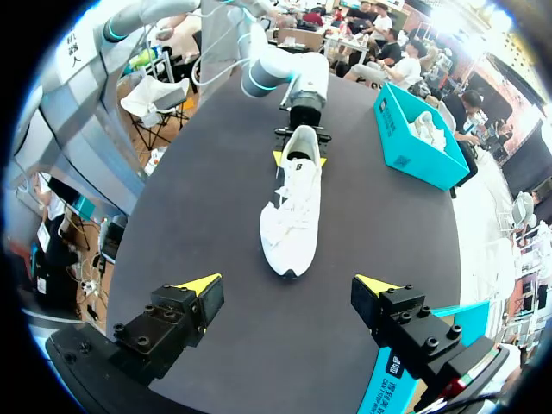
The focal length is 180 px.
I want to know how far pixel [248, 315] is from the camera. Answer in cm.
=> 29.1
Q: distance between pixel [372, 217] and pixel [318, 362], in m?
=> 0.344
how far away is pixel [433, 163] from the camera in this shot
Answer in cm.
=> 40.4
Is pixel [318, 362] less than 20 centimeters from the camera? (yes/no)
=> No.
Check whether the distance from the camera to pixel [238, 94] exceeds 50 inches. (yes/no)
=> No.
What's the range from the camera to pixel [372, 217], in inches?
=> 15.8
